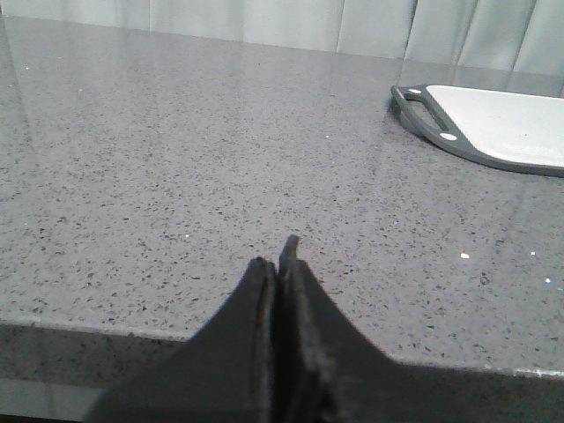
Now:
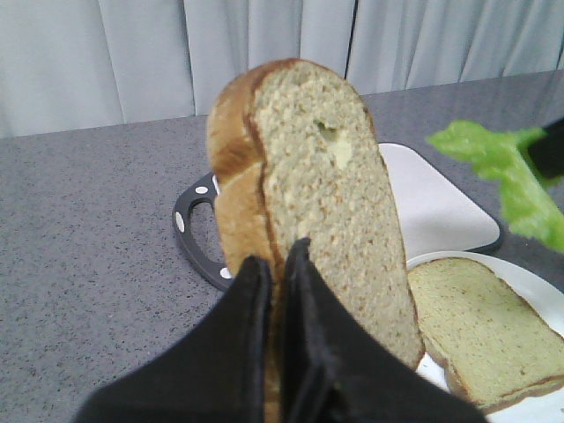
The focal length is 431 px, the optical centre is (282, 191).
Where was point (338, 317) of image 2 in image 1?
on the gripper
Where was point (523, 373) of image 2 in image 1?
out of view
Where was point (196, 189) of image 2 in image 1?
[410, 90]
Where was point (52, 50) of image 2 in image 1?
out of view
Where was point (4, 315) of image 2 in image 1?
[234, 114]
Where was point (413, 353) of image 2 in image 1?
out of view
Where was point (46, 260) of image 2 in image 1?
[269, 98]
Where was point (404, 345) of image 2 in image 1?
out of view
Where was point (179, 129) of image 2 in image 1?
[387, 63]
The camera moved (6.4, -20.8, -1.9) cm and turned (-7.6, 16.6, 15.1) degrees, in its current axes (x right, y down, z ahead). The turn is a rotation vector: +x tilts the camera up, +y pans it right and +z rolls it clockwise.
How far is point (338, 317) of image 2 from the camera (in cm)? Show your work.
Same point in image 1: it moves with the camera, so can't triangulate
Depth by eye ≈ 8.2 cm
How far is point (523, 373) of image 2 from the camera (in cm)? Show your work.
Same point in image 1: out of view, so can't triangulate
Depth by eye ≈ 33.5 cm
